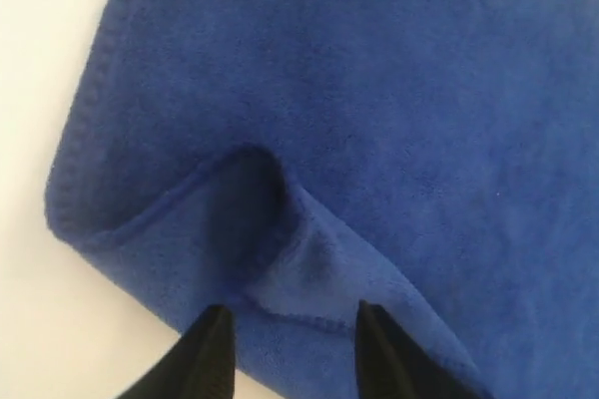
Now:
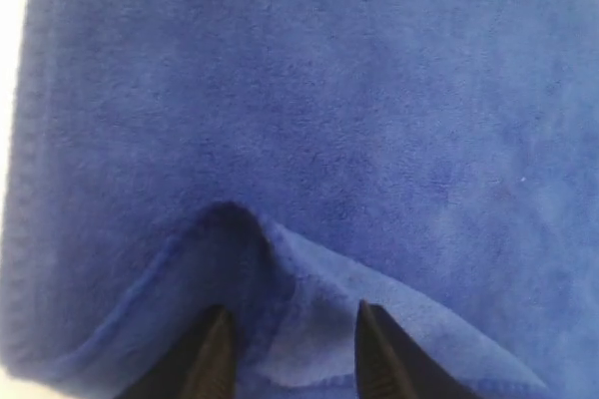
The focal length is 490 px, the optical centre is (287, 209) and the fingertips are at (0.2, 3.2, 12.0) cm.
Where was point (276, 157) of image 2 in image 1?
[299, 120]
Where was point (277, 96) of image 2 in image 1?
[312, 69]
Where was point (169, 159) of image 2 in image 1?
[213, 98]
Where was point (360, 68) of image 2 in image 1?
[385, 64]
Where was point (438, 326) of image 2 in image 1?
[401, 295]
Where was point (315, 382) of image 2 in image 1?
[292, 315]
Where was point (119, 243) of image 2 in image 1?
[157, 158]
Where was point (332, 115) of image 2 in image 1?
[353, 97]
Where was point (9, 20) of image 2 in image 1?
out of view
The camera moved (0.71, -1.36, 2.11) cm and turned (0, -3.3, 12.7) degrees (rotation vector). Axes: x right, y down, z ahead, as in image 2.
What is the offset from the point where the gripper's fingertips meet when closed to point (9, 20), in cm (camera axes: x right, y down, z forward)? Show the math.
In image 1: out of view, so can't triangulate
Depth by eye ≈ 10.9 cm
Right of the camera = (x − centre x) × depth ÷ focal length = (9 − 287) × 10.9 ÷ 490 = -6.2 cm
Down from the camera = (y − centre y) × depth ÷ focal length = (20 − 209) × 10.9 ÷ 490 = -4.2 cm
Offset = (right, down, depth) − fingertips = (-6.2, -4.2, 10.9) − (0.2, 3.2, 12.0) = (-6.4, -7.4, -1.1) cm
Between the fingers? no
